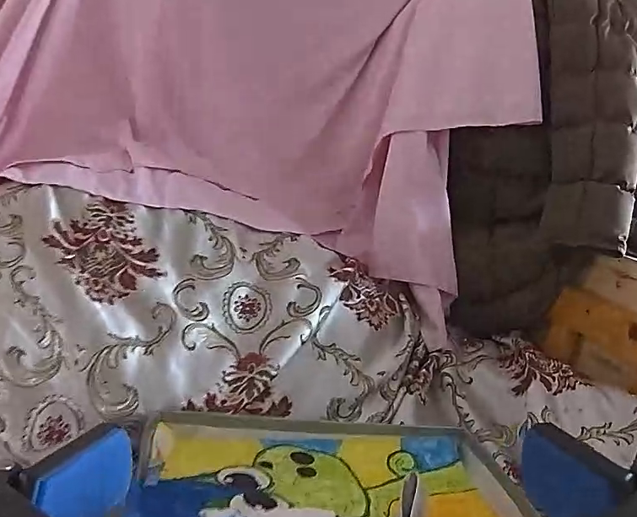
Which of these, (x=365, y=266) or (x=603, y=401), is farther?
(x=365, y=266)

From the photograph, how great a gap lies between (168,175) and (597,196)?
24.21 inches

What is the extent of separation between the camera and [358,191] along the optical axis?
111.8 cm

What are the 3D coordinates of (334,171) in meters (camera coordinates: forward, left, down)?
(1.156, -0.029, -0.160)

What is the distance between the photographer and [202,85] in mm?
1097

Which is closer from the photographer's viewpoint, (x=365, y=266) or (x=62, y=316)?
(x=62, y=316)

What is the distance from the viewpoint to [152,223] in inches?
32.77

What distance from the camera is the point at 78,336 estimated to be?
25.62 inches

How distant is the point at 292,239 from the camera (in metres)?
0.920

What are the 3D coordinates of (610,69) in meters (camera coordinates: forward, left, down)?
(0.844, -0.434, -0.286)

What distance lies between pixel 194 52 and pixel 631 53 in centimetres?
74.1

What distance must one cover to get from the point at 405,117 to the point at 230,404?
53.7cm

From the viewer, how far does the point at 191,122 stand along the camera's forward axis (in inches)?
43.29

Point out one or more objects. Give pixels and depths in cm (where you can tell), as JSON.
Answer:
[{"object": "puffy brown quilted coat", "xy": [591, 136], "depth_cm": 83.8}, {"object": "smooth pink sheet", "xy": [194, 35], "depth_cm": 107.7}, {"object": "shallow tray", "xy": [515, 498]}, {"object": "glossy flowered bedspread", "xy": [118, 321], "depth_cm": 69.8}]

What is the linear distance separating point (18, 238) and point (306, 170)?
0.572 metres

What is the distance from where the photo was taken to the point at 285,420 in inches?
25.67

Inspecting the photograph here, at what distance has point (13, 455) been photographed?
509 millimetres

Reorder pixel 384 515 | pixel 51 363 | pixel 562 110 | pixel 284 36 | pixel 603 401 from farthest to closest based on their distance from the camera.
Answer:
pixel 284 36 → pixel 562 110 → pixel 603 401 → pixel 51 363 → pixel 384 515
